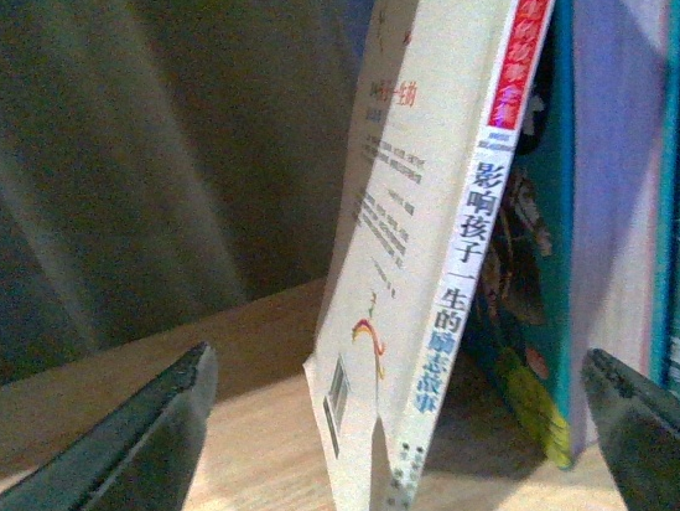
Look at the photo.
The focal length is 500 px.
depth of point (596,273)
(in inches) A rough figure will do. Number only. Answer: 6
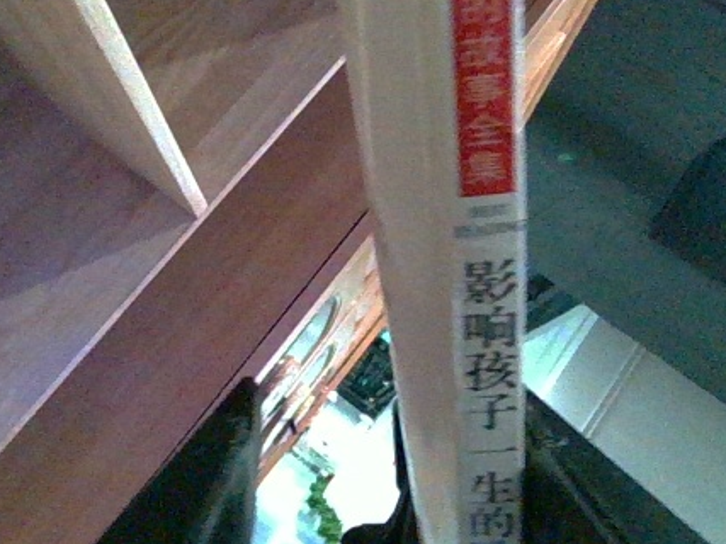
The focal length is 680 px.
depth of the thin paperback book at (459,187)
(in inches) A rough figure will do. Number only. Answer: 3
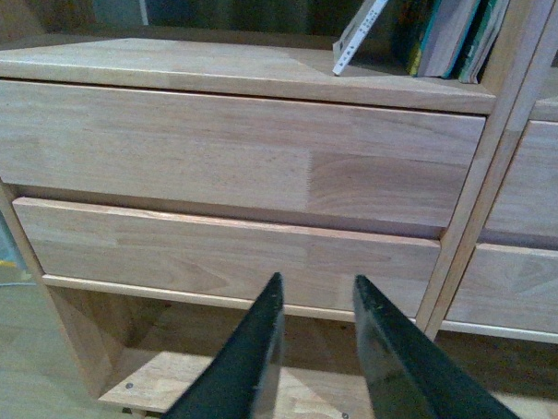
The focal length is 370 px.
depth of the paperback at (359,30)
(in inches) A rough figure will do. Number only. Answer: 14
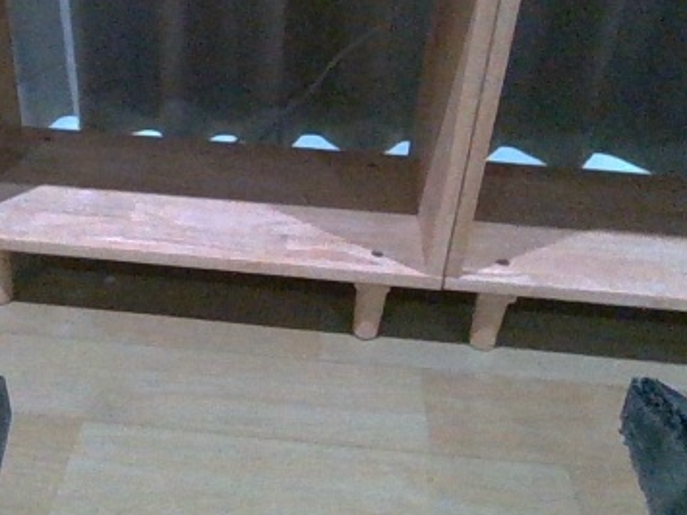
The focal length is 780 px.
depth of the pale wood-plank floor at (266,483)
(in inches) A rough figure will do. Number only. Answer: 29
